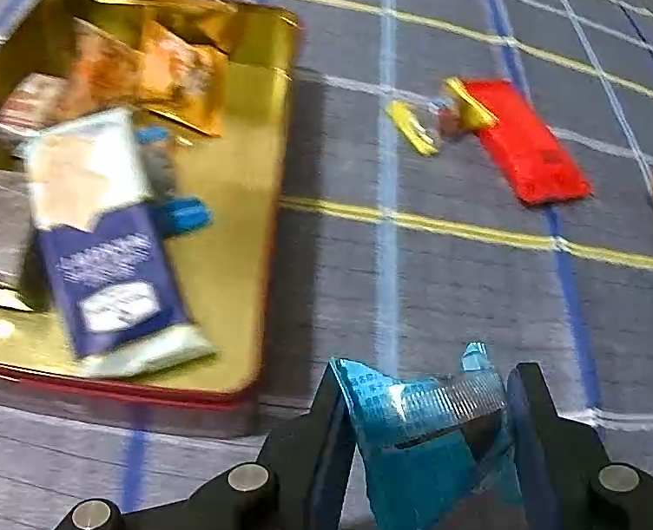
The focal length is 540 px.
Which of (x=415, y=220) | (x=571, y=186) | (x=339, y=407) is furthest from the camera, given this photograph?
(x=571, y=186)

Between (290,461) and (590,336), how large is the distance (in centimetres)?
23.2

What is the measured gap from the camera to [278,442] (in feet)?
0.298

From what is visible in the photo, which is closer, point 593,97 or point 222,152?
point 222,152

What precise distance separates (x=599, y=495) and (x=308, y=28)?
1.235 ft

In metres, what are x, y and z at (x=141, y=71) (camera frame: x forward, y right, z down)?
(0.282, -0.111, -0.108)

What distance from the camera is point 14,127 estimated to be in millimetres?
245

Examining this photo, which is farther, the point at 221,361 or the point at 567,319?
the point at 567,319

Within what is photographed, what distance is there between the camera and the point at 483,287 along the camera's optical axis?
0.270 meters

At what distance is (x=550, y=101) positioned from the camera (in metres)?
0.377

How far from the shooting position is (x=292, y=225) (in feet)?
0.896

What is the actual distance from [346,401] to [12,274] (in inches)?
6.78

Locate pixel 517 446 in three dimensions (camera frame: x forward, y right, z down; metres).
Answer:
(0.098, 0.037, 0.037)

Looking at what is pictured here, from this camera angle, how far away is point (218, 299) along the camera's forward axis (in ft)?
0.797

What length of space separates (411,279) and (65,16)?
0.273 meters

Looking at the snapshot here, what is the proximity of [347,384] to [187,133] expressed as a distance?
0.230 m

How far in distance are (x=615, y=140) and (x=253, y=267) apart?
0.300 meters

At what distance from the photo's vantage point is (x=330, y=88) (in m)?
0.338

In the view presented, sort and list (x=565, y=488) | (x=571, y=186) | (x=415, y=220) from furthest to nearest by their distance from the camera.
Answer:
(x=571, y=186), (x=415, y=220), (x=565, y=488)

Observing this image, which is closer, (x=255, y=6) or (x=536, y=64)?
(x=255, y=6)

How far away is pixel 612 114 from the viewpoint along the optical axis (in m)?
0.388

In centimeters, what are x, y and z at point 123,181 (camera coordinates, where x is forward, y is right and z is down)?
(22.4, -9.1, -3.5)

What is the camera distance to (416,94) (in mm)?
349
